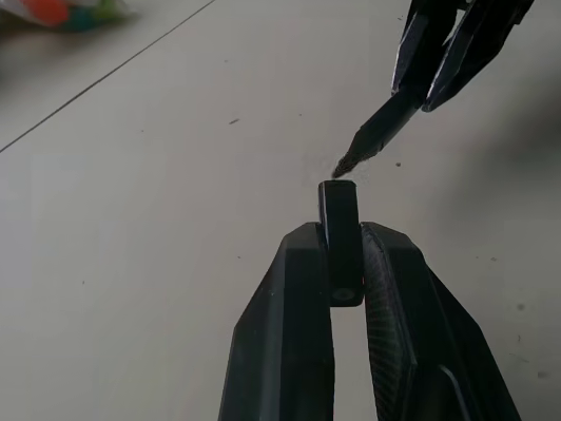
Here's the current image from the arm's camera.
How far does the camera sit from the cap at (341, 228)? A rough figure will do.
10 centimeters

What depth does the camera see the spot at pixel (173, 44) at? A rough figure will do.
29 centimeters

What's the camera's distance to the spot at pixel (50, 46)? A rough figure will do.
30 centimeters

